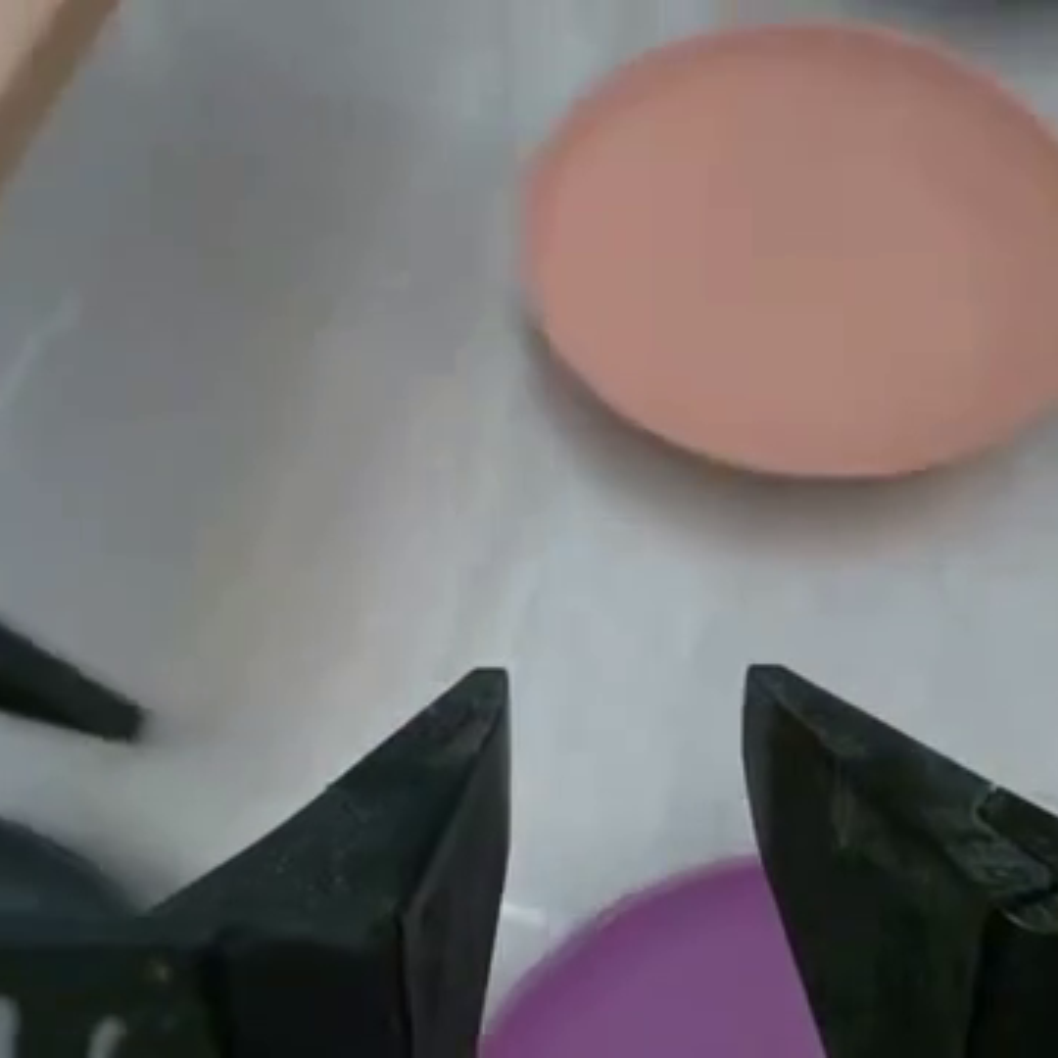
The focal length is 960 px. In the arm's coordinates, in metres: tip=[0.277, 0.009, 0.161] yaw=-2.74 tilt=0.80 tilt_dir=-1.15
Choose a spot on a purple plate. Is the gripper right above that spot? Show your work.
Purple plate: at (671, 983)
Spot straight below the gripper: (614, 877)
Offset right in the picture ~ 0.014 m
Offset up in the picture ~ -0.026 m
Picture right, in the arm's axes = (cos(yaw), sin(yaw)) = (cos(-2.74), sin(-2.74)) = (-0.920, -0.391)
Picture up, in the arm's axes = (-sin(yaw), cos(yaw)) = (0.391, -0.920)
Move = offset right * picture right + offset up * picture up = 0.014 * (-0.920, -0.391) + (-0.026) * (0.391, -0.920) = (-0.023, 0.018) m
New position = tip + move = (0.277, 0.009) + (-0.023, 0.018) = (0.254, 0.027) m
Length of the move = sqrt((-0.023)**2 + 0.018**2) = 0.029 m
Lined up (within 0.02 m)? 0.029 >= 0.02, so no
